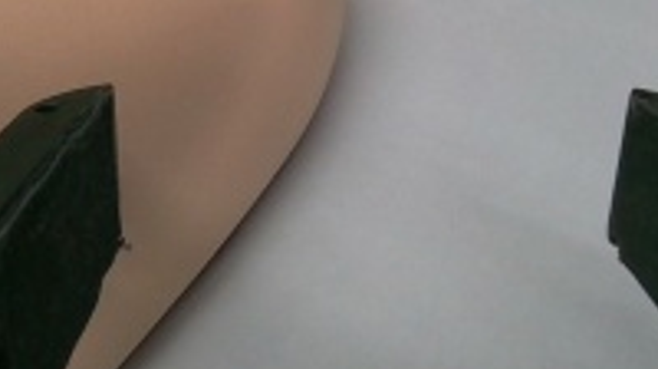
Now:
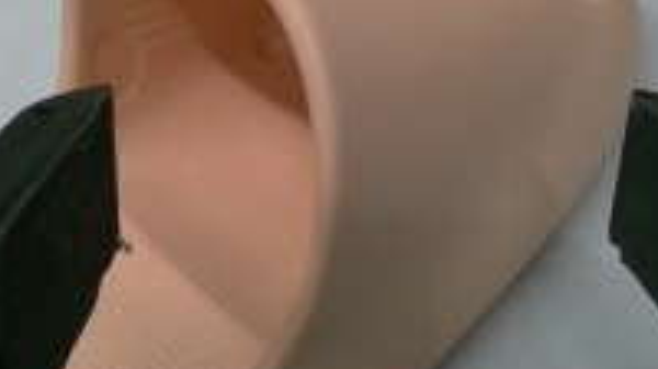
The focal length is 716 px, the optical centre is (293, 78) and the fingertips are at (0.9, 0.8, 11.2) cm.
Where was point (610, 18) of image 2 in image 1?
[301, 2]
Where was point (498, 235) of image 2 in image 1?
[191, 214]
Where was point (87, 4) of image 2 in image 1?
out of view
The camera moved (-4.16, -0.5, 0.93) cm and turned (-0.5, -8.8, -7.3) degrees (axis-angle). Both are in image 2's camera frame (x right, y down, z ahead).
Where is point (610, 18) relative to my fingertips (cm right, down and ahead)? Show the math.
Same point in image 1: (301, 2)
Lens distortion: small
Corrected for the turn = (301, 2) rotated by (0.5, 8.8, 7.3) degrees = (422, 3)
Shift in x = 422 - 610 = -188 px
Pixels from centre = 422 - 293 = 129 px
Depth = (focal length * move right - pixels from centre * move ahead) / shift = (716 * (-4.16) - 129 * 0.93) / (-188) = (-2978.56 - 119.97) / (-188) = -3098.53 / (-188) = 16.5 cm
Right of the camera = (x - centre x) * depth / focal length = (610 - 293) * 16.5 / 716 = 7.3 cm
Down from the camera = (y - centre y) * depth / focal length = (18 - 78) * 16.5 / 716 = -1.4 cm
Offset = (right, down, depth) - fingertips = (7.3, -1.4, 16.5) - (0.9, 0.8, 11.2) = (6.4, -2.2, 5.3) cm
If I closed now, would that point be between the fingertips? no
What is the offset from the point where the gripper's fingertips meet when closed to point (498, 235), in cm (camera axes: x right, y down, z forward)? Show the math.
Same point in image 1: (191, 214)
Lens distortion: small
Corrected for the turn = (191, 214) rotated by (0.5, 8.8, 7.3) degrees = (286, 199)
Shift in x = 286 - 498 = -212 px
Pixels from centre = 286 - 293 = -7 px
Depth = (focal length * move right - pixels from centre * move ahead) / shift = (716 * (-4.16) - (-7) * 0.93) / (-212) = (-2978.56 - (-6.51)) / (-212) = -2972.05 / (-212) = 14.0 cm
Right of the camera = (x - centre x) * depth / focal length = (498 - 293) * 14.0 / 716 = 4.0 cm
Down from the camera = (y - centre y) * depth / focal length = (235 - 78) * 14.0 / 716 = 3.1 cm
Offset = (right, down, depth) - fingertips = (4.0, 3.1, 14.0) - (0.9, 0.8, 11.2) = (3.1, 2.3, 2.8) cm
If I closed now, would that point be between the fingertips? no
